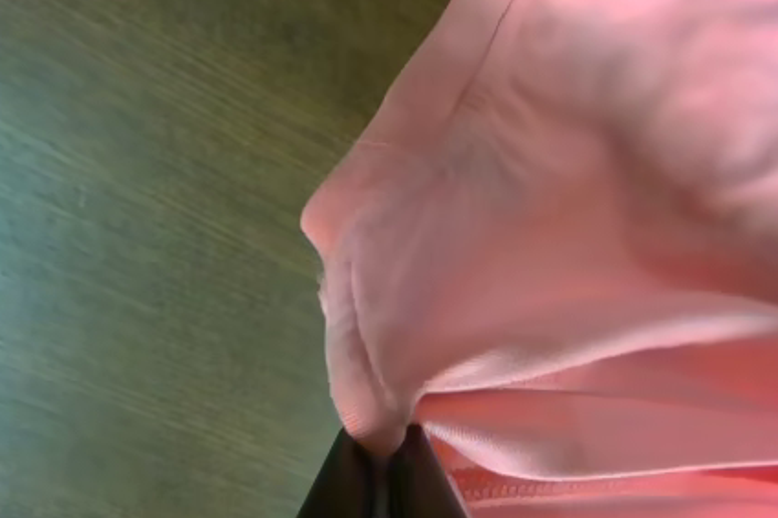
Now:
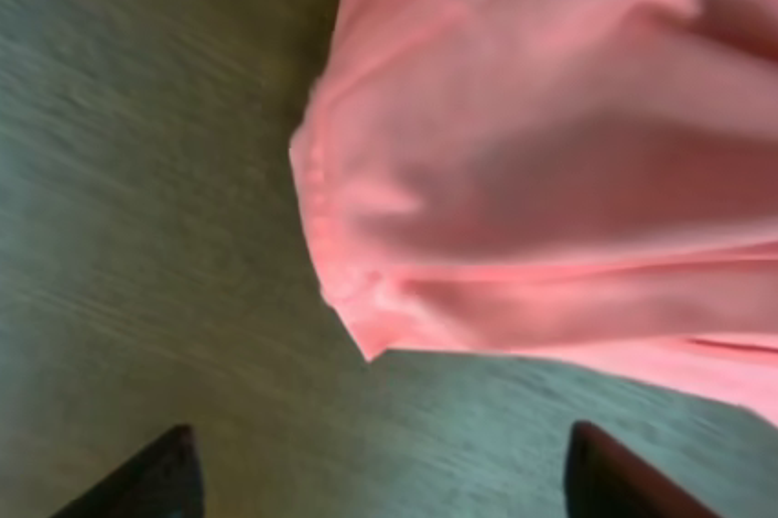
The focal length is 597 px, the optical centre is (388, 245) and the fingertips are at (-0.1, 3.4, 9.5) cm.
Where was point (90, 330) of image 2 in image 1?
[120, 409]
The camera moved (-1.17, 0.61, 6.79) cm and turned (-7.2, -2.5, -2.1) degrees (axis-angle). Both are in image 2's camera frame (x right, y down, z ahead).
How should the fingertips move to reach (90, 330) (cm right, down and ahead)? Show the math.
Match in image 1: (120, 409)
Lens distortion: small
Without the rotation = (120, 409) rotated by (7.2, 2.5, 2.1) degrees = (153, 319)
Shift in x = 153 − 90 = 63 px
Pixels from centre = 153 − 388 = -235 px
Depth = (focal length × move right − pixels from centre × move ahead) / shift = (597 × (-1.17) − (-235) × 6.79) / 63 = (-698.49 − (-1595.65)) / 63 = 897.16 / 63 = 14.2 cm
Right of the camera = (x − centre x) × depth / focal length = (90 − 388) × 14.2 / 597 = -7.1 cm
Down from the camera = (y − centre y) × depth / focal length = (330 − 245) × 14.2 / 597 = 2.0 cm
Offset = (right, down, depth) − fingertips = (-7.1, 2.0, 14.2) − (-0.1, 3.4, 9.5) = (-7.0, -1.4, 4.7) cm
Would closing now pinch that exact spot? no
